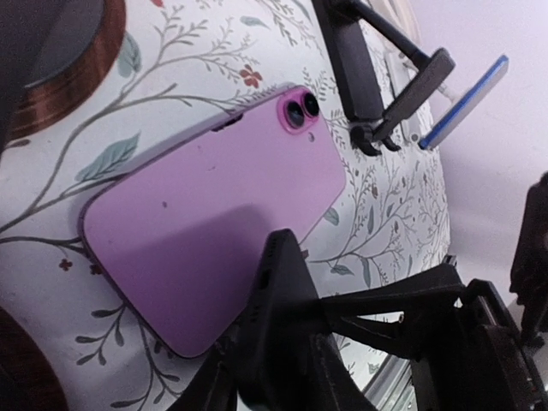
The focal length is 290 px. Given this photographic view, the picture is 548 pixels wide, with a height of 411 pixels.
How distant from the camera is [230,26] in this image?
13.4cm

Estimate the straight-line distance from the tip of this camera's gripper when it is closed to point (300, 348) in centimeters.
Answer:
1.1

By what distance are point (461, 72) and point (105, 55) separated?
576 millimetres

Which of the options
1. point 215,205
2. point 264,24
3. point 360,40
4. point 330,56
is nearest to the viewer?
point 215,205

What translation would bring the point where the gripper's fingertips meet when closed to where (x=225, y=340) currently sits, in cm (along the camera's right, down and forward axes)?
(-1.8, 0.2, 1.1)

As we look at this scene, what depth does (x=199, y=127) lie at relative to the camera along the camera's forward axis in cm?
11.7

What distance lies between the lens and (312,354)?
0.08 metres

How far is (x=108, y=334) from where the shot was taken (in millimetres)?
82

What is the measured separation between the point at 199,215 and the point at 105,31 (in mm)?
77

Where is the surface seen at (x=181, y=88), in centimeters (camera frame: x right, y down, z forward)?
(-3.7, -4.7, 11.2)

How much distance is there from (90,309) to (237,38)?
141 millimetres

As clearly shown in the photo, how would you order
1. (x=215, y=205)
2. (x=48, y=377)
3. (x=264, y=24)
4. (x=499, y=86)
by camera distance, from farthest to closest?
(x=499, y=86), (x=264, y=24), (x=215, y=205), (x=48, y=377)

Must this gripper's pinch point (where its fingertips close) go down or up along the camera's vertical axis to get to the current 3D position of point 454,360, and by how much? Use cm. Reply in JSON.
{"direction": "down", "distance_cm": 3.0}

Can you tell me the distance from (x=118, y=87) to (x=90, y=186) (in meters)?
0.04

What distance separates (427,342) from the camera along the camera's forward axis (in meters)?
0.14

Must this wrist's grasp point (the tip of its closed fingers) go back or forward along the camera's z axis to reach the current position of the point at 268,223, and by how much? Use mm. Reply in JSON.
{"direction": "forward", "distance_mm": 37}

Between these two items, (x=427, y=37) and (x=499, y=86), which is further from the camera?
(x=427, y=37)

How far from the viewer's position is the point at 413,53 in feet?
0.59

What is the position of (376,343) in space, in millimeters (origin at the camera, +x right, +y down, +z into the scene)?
(61, 83, 149)

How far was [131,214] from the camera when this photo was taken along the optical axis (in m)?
0.09

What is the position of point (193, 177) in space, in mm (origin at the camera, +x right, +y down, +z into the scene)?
(-29, -9, 106)

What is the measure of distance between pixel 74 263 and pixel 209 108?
0.273ft

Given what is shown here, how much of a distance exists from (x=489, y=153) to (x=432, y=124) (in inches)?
5.12

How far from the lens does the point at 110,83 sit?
0.295 feet

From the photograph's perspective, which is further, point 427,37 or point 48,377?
point 427,37

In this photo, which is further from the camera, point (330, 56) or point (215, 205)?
point (330, 56)

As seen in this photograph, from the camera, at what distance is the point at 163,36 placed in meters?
0.11
